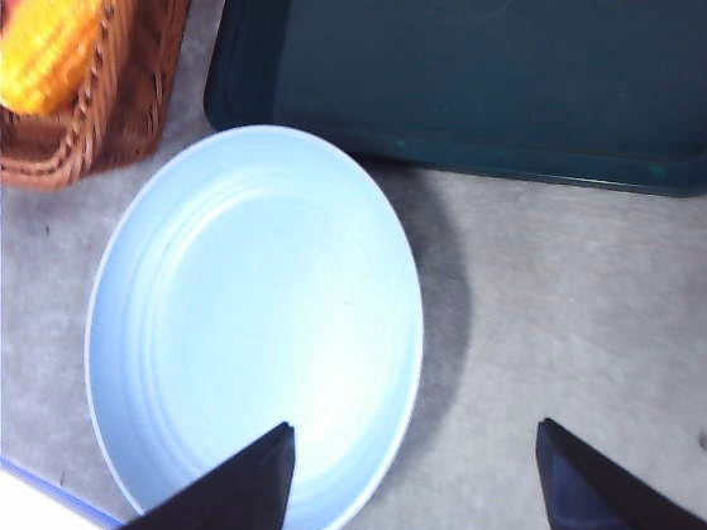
[request] to get to the corn at (48, 34), which way does the gripper go and how far on each axis
Roughly is fine.
[reply] Left: 19 cm, then up: 9 cm, then forward: 22 cm
[request] The black tray at (641, 95): lateral and vertical shift needed to align the TCP? Roughly is fine.
[reply] Right: 9 cm, then up: 7 cm
[request] Determine the axial distance between the fingertips and the black tray at (641, 95). Roughly is fine.
[reply] About 13 cm
